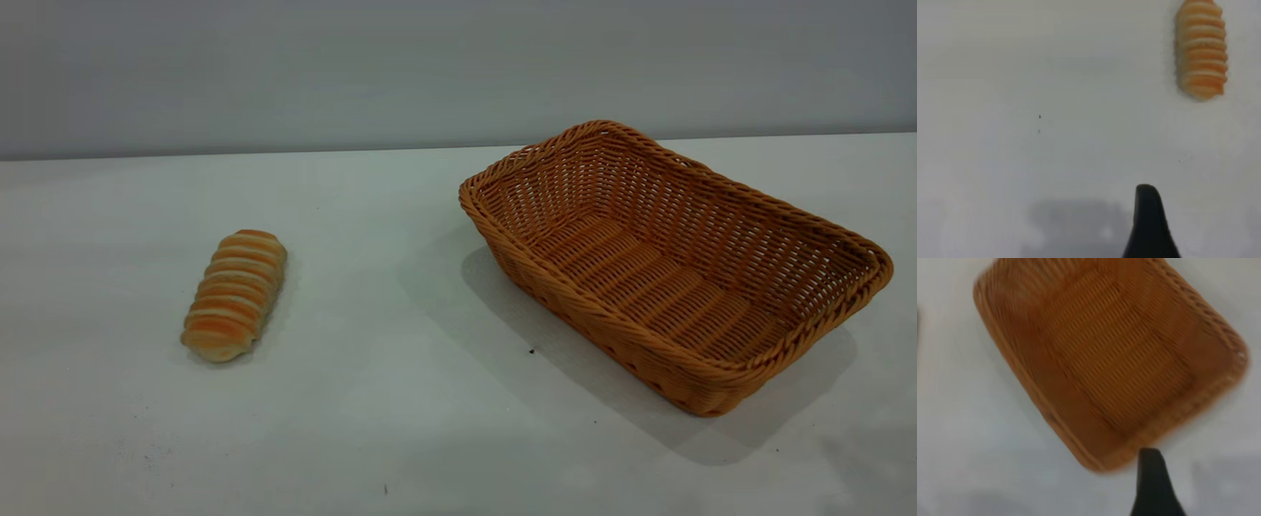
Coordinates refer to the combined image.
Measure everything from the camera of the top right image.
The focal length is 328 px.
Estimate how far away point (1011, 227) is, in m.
0.412
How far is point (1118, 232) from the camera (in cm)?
9.3
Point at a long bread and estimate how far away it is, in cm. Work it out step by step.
Location: (1201, 48)
Edges: (1175, 50), (1226, 50)
Span in pixels = 1226 - 1175 = 51 px
Actual span ≈ 6.7 cm
Depth = focal length · actual span / span in pixels = 328 · 6.7 / 51 = 43.1 cm
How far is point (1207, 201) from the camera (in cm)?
42.0
